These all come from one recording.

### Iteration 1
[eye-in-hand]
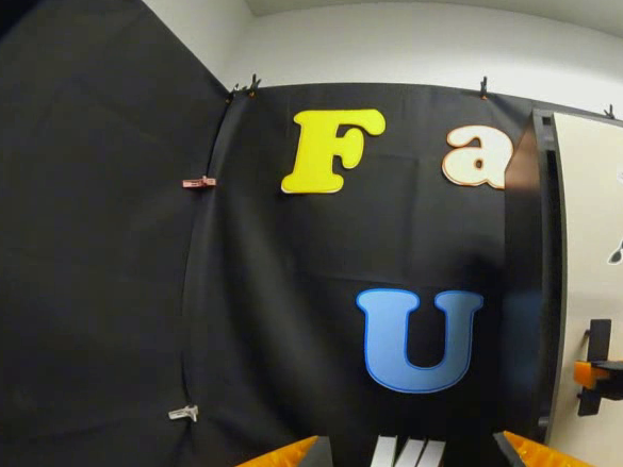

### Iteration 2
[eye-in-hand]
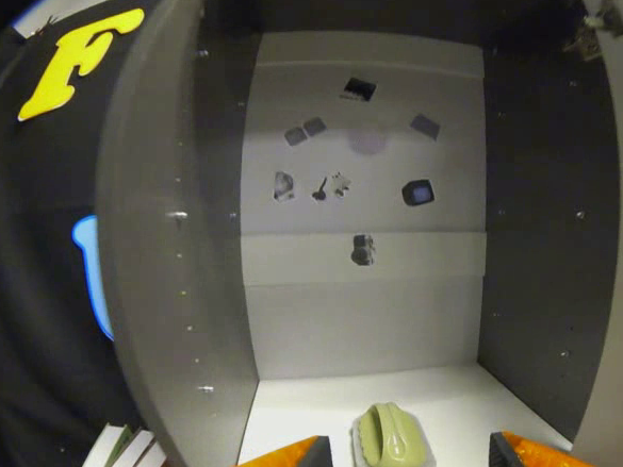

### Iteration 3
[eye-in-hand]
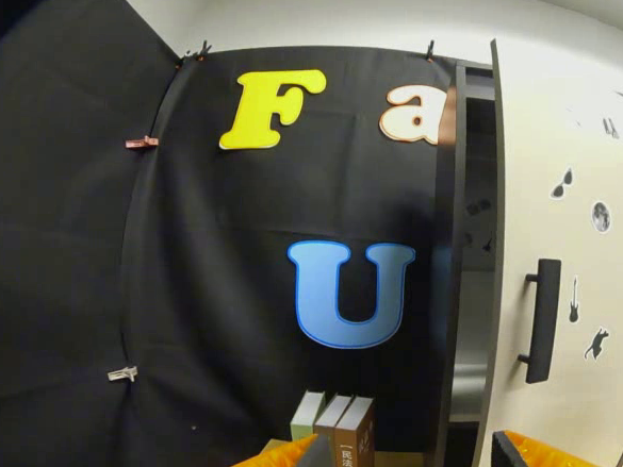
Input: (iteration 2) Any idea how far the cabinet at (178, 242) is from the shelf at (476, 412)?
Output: 15.5 inches
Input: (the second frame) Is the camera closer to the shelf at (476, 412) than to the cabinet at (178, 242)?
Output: no
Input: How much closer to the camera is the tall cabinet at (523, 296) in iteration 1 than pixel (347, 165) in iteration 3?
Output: 16.8 inches
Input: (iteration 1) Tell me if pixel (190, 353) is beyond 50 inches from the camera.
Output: no
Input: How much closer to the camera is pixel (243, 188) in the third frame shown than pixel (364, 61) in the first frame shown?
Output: 6.7 inches
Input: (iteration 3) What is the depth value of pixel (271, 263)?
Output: 35.1 inches
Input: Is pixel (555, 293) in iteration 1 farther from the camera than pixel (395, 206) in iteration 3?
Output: no
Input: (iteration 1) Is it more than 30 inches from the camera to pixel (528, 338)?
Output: no
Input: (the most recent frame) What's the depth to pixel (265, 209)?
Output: 35.9 inches
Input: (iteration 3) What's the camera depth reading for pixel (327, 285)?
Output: 34.5 inches
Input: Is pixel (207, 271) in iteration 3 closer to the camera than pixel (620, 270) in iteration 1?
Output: no
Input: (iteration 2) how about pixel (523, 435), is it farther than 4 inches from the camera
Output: yes
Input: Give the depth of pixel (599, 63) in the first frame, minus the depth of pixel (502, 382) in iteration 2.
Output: 17.4 inches
